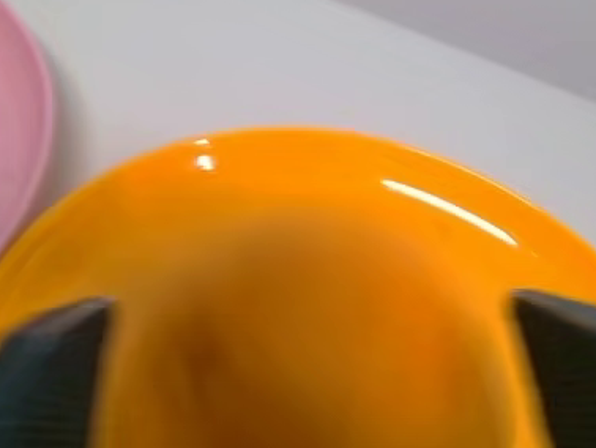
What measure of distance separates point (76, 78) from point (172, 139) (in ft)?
0.140

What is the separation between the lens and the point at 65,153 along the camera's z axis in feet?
0.633

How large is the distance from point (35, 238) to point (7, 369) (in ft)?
0.286

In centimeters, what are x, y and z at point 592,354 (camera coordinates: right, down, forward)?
(3.8, 1.7, 8.2)

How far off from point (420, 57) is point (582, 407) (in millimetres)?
238

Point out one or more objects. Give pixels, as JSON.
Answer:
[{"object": "orange fruit", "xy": [309, 409]}]

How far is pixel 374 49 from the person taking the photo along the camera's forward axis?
291 mm

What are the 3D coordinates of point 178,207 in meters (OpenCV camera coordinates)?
(-0.034, -0.005, 0.175)

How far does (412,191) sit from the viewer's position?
21.0 cm

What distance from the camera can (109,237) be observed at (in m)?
0.160

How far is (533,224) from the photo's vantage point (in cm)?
21.0

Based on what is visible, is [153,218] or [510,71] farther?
[510,71]

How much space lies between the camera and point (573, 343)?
8.6cm

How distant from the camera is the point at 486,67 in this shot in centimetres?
30.8

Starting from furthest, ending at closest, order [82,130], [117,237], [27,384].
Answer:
[82,130]
[117,237]
[27,384]

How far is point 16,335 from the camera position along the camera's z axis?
0.240 ft

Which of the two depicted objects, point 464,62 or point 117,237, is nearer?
point 117,237

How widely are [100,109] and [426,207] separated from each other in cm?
11.5
